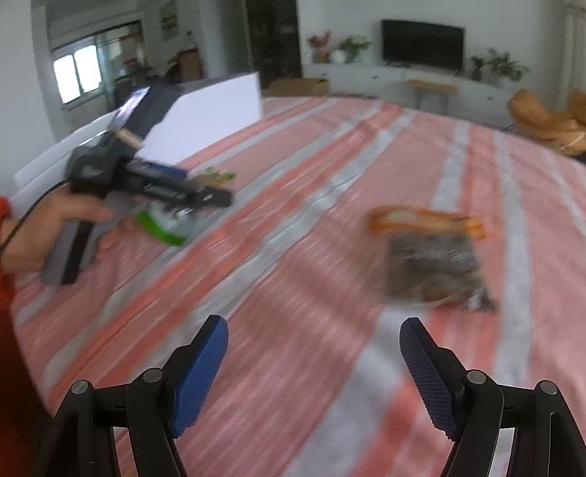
- Answer this for the image: pixel 411,19 closer to the camera than pixel 232,48? Return a boolean.
- True
- Camera-to-pixel 164,178 range (m)? A rough figure will do. Reply in plain English.
- 0.2 m.
- Can you tell how far pixel 134,72 is from the camera (m)? A rough figure will do. Reply in plain English.
- Estimated at 3.4 m.
- I want to know how far pixel 301,163 is from the camera. (in m) A rough figure will do. Reply in plain English.
- Its depth is about 0.3 m.
- checking depth order, pixel 213,342 or pixel 307,40 nearer the camera? Reply in plain English.
- The closer one is pixel 213,342.
